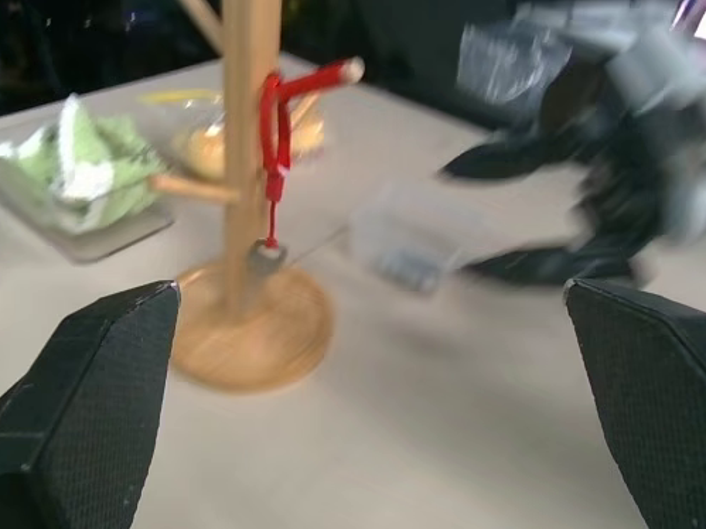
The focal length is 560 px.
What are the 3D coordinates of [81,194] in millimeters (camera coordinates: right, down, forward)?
(-220, -57, 441)

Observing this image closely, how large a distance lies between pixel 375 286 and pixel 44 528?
0.408 meters

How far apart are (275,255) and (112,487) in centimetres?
31.2

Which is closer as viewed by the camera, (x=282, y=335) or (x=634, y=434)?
(x=634, y=434)

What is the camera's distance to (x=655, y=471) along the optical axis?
0.254ft

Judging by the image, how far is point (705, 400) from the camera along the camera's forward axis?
6.7cm

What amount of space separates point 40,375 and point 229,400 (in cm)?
30.0

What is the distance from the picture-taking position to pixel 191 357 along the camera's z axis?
0.369 m

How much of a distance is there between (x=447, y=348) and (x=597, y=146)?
0.586 ft

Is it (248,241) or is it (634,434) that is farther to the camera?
(248,241)

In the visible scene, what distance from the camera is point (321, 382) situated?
14.74 inches

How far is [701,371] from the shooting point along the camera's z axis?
68mm

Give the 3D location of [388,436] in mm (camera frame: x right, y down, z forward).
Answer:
(21, 106, 345)

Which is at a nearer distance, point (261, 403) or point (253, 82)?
point (253, 82)

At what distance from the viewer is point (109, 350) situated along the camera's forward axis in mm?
71

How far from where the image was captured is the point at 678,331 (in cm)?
7.3

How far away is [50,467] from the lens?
0.185ft

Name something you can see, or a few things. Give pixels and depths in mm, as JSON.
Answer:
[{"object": "red keychain", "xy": [275, 129], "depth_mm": 307}]
